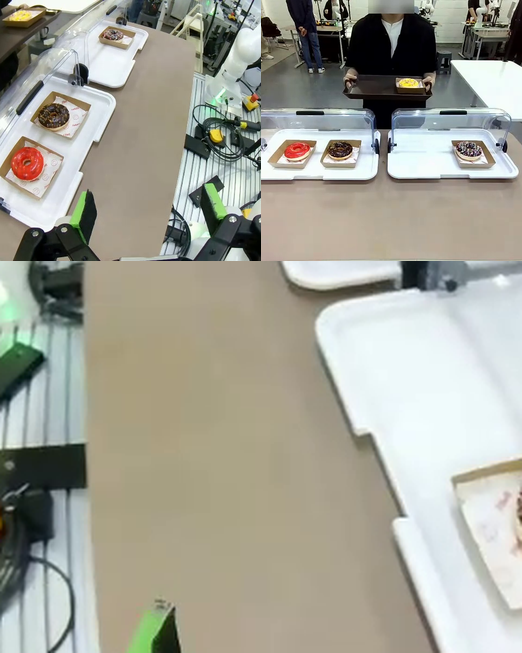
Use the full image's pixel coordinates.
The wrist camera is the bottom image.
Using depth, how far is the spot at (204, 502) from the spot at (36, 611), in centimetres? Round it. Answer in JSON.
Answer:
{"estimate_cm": 26}
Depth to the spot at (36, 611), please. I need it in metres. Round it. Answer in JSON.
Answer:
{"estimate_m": 0.71}
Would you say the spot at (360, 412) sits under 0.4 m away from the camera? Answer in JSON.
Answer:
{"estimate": false}
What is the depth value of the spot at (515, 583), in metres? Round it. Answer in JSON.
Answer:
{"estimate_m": 0.51}
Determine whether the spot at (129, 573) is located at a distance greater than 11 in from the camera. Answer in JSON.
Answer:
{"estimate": true}
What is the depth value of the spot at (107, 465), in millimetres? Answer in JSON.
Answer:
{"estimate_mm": 639}
